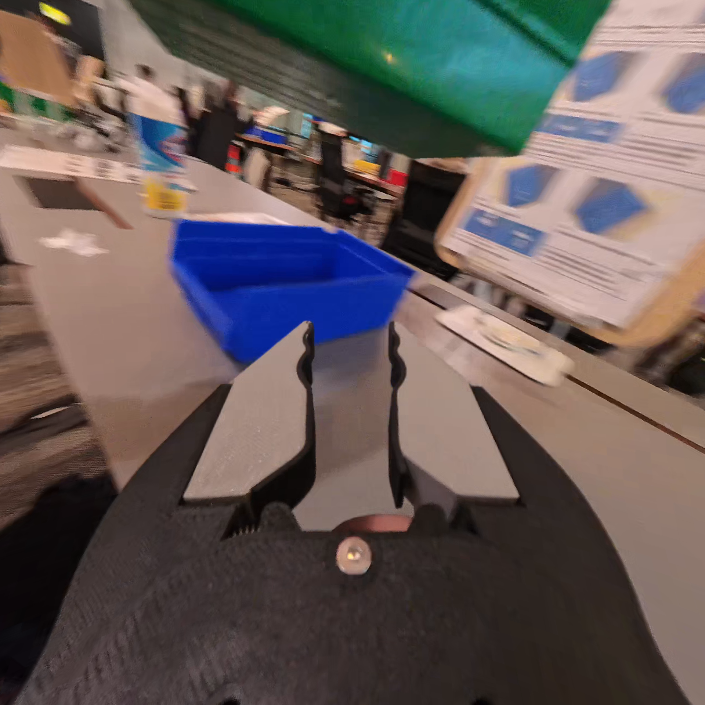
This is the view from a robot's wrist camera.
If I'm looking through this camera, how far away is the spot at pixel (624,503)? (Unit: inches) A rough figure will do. 12 in
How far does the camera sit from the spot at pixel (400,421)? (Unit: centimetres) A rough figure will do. 8 cm
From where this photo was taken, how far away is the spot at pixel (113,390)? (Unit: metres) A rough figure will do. 0.28 m
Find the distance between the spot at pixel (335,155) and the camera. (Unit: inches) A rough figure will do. 103 in
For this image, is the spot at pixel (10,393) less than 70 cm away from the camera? nope
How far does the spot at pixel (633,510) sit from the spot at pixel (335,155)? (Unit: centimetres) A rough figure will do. 303 cm
